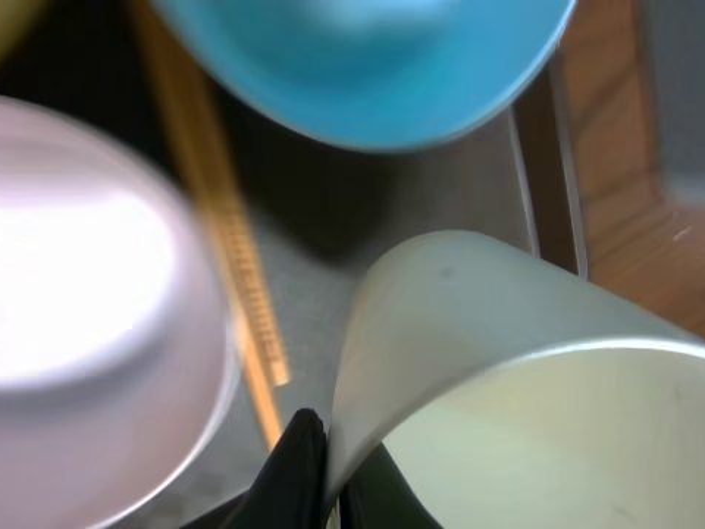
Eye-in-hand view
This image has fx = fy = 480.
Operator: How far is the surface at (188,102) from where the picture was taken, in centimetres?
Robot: Its depth is about 14.8 cm.
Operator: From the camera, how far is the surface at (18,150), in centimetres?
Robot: Maybe 13.5 cm.
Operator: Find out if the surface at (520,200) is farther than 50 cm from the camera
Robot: No.
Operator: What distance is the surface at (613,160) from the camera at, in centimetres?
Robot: Roughly 22.1 cm.
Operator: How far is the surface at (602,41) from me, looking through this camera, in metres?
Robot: I'd say 0.200 m.
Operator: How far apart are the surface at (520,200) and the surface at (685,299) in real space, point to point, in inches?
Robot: About 5.3 in apart.
